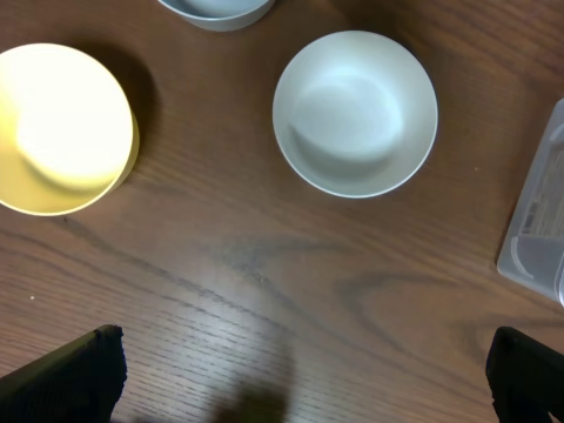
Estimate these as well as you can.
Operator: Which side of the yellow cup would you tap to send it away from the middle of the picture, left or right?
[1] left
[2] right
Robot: [2] right
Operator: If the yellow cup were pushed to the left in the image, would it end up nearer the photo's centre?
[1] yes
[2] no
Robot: [2] no
